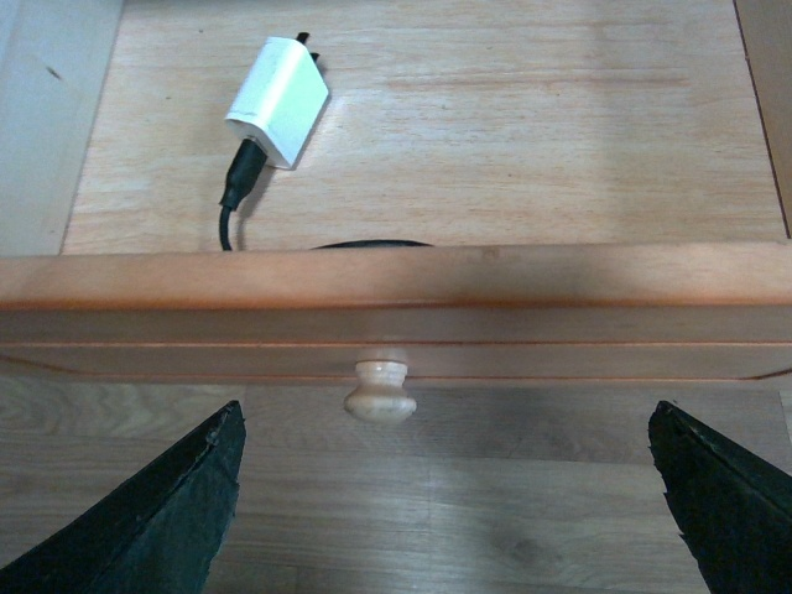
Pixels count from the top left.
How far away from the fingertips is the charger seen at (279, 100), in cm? approx 16.8 cm
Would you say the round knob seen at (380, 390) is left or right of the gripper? Left, I think.
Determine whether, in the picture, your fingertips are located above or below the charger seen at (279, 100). In the picture, the fingertips are below the charger seen at (279, 100).
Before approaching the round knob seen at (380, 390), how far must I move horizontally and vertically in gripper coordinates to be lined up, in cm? Move the gripper 1.3 cm left and 3.5 cm down.
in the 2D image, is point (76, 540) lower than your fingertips Yes.
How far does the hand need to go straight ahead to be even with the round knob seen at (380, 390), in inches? 1.9 in from the fingertips.
